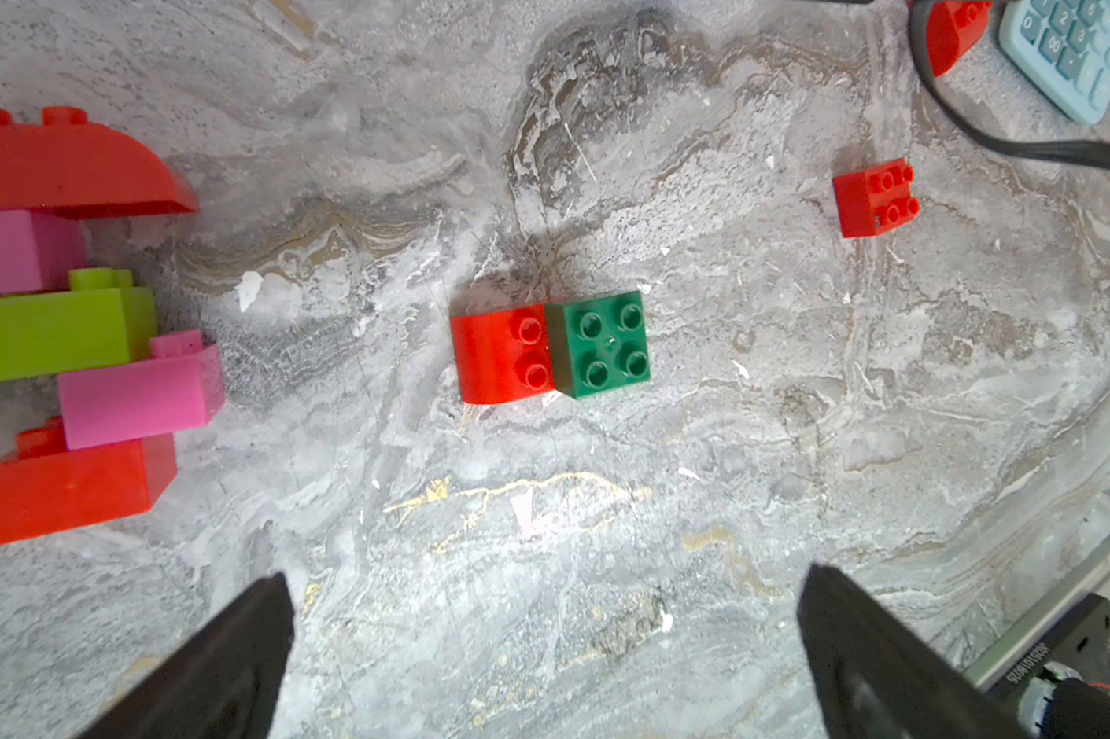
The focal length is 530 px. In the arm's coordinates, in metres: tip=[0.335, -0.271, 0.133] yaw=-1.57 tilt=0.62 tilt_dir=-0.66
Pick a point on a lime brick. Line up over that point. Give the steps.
Lime brick: pixel (38, 334)
Spot straight below the gripper: (425, 439)
Error right in the image ≈ -0.103 m
Error up in the image ≈ 0.043 m
Image right, in the arm's axes = (cos(yaw), sin(yaw)) = (cos(-1.57), sin(-1.57)) = (0.001, -1.000)
Image up, in the arm's axes = (-sin(yaw), cos(yaw)) = (1.000, 0.001)
Move = error right × image right + error up × image up = -0.103 × (0.001, -1.000) + 0.043 × (1.000, 0.001) = (0.043, 0.103) m
Goal = tip + move = (0.335, -0.271) + (0.043, 0.103) = (0.378, -0.168) m
Length of the move = √(0.043² + 0.103²) = 0.112 m
Lined up before moving (within 0.02 m)? 0.112 ≥ 0.02, so no
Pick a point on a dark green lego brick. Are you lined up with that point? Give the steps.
Dark green lego brick: pixel (599, 347)
Spot straight below the gripper: (425, 439)
Error right in the image ≈ 0.054 m
Error up in the image ≈ 0.033 m
Image right, in the arm's axes = (cos(yaw), sin(yaw)) = (cos(-1.57), sin(-1.57)) = (0.001, -1.000)
Image up, in the arm's axes = (-sin(yaw), cos(yaw)) = (1.000, 0.001)
Move = error right × image right + error up × image up = 0.054 × (0.001, -1.000) + 0.033 × (1.000, 0.001) = (0.033, -0.054) m
Goal = tip + move = (0.335, -0.271) + (0.033, -0.054) = (0.368, -0.325) m
Length of the move = √(0.033² + (-0.054)²) = 0.063 m
Lined up (within 0.02 m)? 0.063 ≥ 0.02, so no
